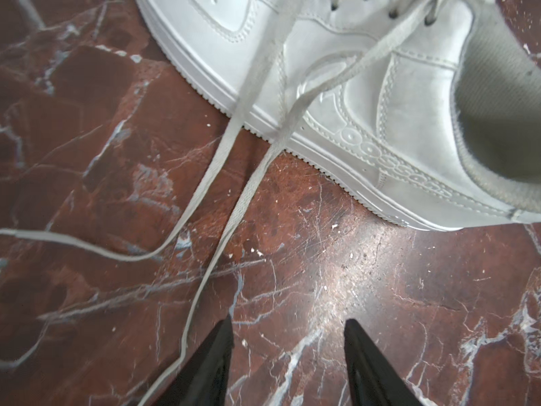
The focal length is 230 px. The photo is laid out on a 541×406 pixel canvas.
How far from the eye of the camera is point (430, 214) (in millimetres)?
130

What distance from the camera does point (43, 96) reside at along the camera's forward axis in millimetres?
156

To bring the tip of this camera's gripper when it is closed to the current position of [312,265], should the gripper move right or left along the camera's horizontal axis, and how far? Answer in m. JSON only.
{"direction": "right", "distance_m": 0.026}

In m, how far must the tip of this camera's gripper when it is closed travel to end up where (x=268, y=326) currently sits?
0.079

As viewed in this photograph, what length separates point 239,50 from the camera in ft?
0.410

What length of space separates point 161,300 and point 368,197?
155 millimetres

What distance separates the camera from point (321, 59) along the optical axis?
106 millimetres

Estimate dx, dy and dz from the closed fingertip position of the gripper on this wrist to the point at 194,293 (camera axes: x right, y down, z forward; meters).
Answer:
(-0.058, 0.008, 0.067)

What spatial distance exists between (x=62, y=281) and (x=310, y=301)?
6.38 inches

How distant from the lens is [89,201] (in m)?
0.157

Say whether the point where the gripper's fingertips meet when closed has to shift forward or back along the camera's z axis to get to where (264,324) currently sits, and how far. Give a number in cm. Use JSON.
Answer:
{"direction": "forward", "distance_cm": 7.1}

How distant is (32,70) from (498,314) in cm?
39.4

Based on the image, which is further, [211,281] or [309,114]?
[211,281]

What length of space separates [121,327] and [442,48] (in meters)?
0.217

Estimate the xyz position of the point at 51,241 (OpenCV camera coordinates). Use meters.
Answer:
(-0.135, 0.022, 0.153)

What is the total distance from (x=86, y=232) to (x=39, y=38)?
0.120 meters

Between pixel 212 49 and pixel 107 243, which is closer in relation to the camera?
pixel 212 49

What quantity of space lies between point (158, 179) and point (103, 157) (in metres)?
0.036

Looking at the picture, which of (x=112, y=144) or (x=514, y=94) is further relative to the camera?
(x=112, y=144)

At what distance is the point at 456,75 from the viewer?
80mm

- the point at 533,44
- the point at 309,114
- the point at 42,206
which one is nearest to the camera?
the point at 309,114

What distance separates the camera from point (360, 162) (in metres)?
0.121

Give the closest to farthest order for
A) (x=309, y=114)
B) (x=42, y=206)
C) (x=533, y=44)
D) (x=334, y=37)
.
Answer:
1. (x=334, y=37)
2. (x=309, y=114)
3. (x=42, y=206)
4. (x=533, y=44)

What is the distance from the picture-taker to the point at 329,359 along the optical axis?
169 millimetres

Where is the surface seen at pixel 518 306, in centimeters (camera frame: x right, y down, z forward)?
(22.7, 8.8, 19.0)

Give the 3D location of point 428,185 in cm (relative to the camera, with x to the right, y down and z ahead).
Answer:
(7.8, -0.8, 10.6)

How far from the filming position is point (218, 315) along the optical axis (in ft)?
0.533
